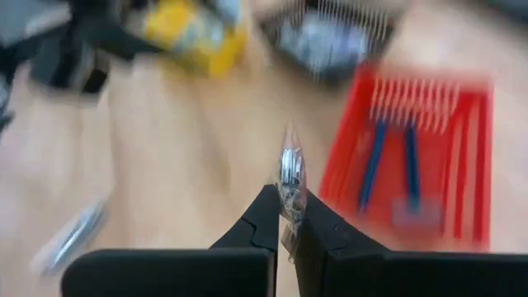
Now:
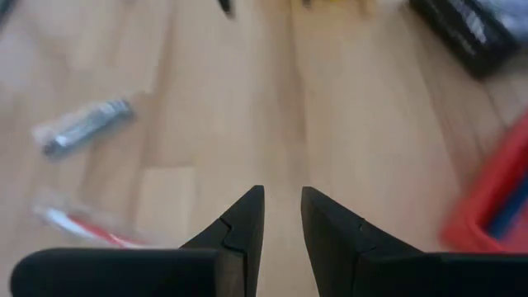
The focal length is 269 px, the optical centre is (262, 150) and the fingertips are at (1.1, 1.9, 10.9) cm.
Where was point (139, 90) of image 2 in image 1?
[107, 190]
